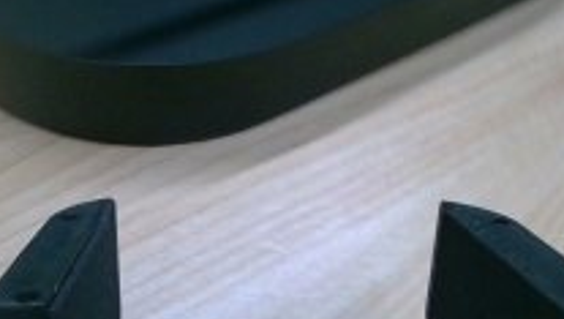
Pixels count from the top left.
**Question:** Range to point (170, 28)? Tell me briefly.
**Answer:** Approximately 8.6 inches.

**Question:** Say which is more distant from the camera: point (282, 241) or point (491, 36). Tell me briefly.
**Answer:** That's point (491, 36).

**Question:** What depth would a depth sensor at the camera report for point (80, 17)? Tell me briefly.
**Answer:** The depth is 8.5 inches.

**Question:** Point (115, 167) — depth? Tell me briefly.
**Answer:** That's 6.8 inches.

**Question:** What is the distance between the camera and point (527, 173)? Tell me briefly.
**Answer:** Roughly 7.7 inches.

**Question:** depth from camera for point (232, 143)
Tell me briefly.
**Answer:** Around 7.3 inches.

